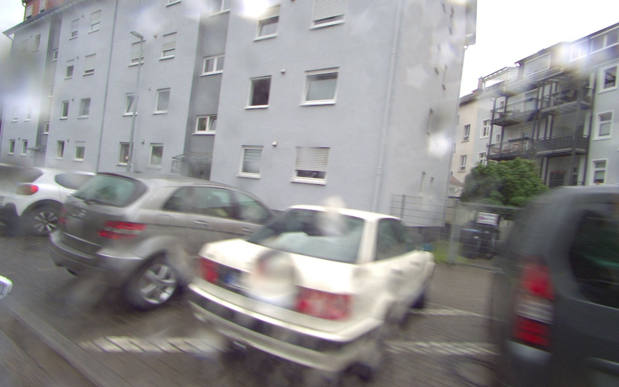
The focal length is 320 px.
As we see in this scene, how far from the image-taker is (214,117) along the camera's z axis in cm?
1662

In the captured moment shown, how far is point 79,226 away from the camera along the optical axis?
12.5 ft

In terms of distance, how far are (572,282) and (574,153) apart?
1088 inches

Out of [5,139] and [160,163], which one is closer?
[160,163]

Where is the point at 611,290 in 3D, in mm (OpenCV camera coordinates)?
(1626, 459, 1724)

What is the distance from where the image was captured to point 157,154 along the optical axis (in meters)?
17.2

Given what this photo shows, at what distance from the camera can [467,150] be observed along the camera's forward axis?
35.5 m

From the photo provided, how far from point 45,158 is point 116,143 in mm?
9535

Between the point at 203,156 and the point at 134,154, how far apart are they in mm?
5222

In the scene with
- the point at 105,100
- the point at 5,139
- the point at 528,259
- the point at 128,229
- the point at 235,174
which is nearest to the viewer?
the point at 528,259

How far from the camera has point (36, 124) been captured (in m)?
24.8

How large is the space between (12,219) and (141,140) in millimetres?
11609

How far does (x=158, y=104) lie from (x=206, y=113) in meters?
3.68

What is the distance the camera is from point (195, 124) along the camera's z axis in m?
15.4

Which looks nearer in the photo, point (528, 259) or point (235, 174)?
point (528, 259)

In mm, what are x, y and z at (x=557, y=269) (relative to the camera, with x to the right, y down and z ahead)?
(1487, 393, 1918)

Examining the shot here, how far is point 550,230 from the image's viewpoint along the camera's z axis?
200 centimetres

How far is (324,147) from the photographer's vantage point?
11.2 m

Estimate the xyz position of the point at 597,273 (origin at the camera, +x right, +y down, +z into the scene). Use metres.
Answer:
(1.63, 0.39, 1.81)

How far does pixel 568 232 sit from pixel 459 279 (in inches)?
245

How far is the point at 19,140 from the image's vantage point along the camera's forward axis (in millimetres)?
26342

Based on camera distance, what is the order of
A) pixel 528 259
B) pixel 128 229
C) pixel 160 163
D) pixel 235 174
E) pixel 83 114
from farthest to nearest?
pixel 83 114 > pixel 160 163 > pixel 235 174 > pixel 128 229 > pixel 528 259

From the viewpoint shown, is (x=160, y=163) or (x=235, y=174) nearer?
(x=235, y=174)
